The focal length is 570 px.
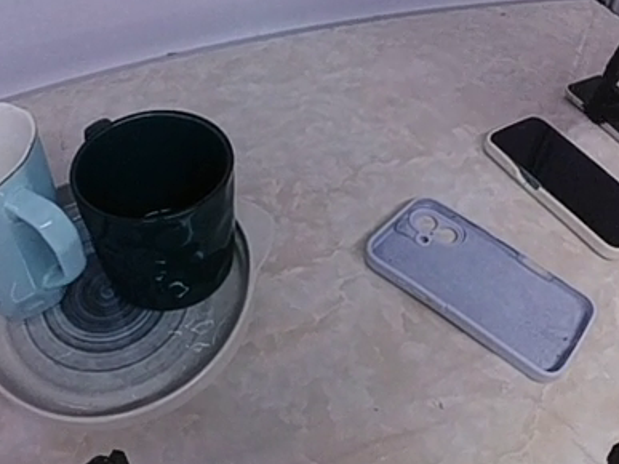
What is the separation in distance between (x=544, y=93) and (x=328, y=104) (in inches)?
8.74

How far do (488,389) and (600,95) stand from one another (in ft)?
0.678

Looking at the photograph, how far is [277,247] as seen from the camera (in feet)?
1.241

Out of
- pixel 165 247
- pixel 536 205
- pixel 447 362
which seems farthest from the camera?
pixel 536 205

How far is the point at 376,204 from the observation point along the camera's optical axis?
1.337 ft

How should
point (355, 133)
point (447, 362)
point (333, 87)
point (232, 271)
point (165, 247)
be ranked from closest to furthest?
1. point (165, 247)
2. point (447, 362)
3. point (232, 271)
4. point (355, 133)
5. point (333, 87)

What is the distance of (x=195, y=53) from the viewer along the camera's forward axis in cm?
53.3

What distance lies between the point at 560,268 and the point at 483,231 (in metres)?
0.062

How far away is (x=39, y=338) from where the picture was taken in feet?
1.023

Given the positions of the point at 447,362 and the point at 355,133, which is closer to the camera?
the point at 447,362

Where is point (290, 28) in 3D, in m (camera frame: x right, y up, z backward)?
(-0.024, 0.225, -0.600)

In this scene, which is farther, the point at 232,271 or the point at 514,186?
the point at 514,186

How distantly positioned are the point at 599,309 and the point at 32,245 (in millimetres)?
352

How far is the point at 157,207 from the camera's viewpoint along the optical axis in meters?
0.355

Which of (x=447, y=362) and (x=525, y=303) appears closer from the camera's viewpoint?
(x=447, y=362)

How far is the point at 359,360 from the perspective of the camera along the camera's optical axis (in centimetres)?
32.4

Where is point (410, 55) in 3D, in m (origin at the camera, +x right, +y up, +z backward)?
(0.101, 0.180, -0.551)

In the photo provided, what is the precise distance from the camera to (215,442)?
0.288 meters

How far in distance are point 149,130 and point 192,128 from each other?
0.089 feet

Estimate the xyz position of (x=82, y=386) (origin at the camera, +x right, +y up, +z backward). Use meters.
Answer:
(-0.129, -0.087, -0.295)

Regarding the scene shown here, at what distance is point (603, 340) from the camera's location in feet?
1.090

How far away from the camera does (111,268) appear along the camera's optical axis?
0.302 m

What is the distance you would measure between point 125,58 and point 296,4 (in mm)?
191
